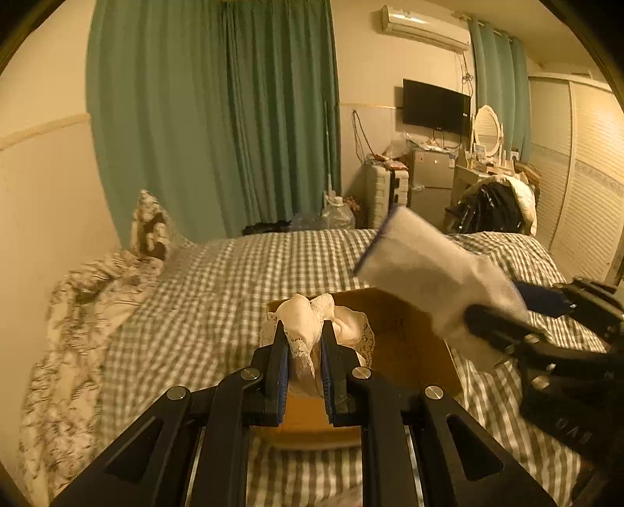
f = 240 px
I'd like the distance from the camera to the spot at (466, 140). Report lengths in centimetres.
170.5
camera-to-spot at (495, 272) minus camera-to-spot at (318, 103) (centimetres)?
-164.8
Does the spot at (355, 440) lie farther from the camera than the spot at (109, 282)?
no
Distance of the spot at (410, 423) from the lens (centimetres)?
6.2
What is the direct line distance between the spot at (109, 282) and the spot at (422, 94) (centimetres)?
243.7
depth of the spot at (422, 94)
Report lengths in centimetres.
152.3
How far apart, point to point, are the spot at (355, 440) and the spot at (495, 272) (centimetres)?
21.8
